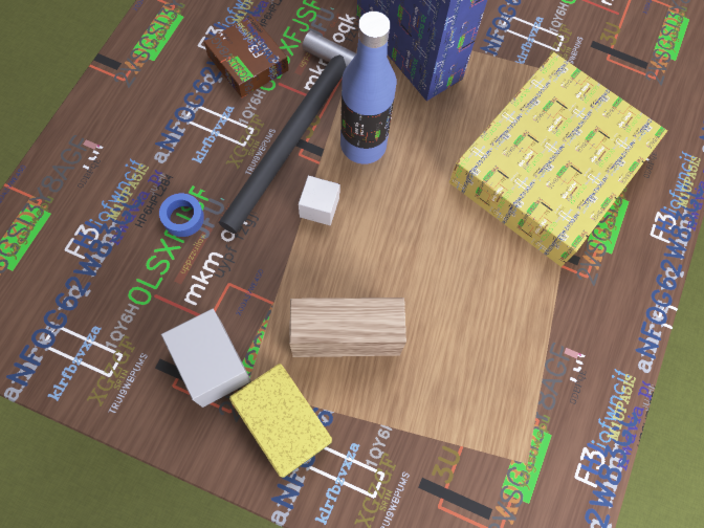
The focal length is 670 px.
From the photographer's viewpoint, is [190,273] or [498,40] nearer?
[190,273]

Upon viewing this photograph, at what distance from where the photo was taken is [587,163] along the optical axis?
2.653 feet

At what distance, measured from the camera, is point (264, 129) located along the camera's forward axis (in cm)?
87.4

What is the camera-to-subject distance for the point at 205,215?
32.75 inches

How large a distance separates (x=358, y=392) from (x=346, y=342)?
85 mm

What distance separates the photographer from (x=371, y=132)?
788 mm

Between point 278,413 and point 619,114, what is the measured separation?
55.3 centimetres

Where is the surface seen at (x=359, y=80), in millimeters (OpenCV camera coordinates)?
(8, -194, 711)

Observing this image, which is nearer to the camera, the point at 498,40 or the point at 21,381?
the point at 21,381

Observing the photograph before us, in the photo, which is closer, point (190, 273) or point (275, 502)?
point (275, 502)

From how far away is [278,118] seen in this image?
2.886 feet

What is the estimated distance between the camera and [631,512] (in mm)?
1531

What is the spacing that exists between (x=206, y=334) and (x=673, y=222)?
0.59 m

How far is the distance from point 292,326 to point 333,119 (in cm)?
30.7

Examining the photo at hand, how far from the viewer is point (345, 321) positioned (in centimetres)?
71.6

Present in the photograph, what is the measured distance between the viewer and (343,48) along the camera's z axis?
0.89 m

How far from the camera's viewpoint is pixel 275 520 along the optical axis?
2.357 ft

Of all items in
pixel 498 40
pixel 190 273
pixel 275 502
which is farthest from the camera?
pixel 498 40

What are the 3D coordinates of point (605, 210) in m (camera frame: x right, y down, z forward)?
(0.301, -0.064, 0.789)

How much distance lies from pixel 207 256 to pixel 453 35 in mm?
390

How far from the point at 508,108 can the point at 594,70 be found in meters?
0.18

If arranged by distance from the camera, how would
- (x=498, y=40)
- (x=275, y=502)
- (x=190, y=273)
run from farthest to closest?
(x=498, y=40)
(x=190, y=273)
(x=275, y=502)

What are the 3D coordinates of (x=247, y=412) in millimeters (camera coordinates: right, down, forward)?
(-111, 158, 723)
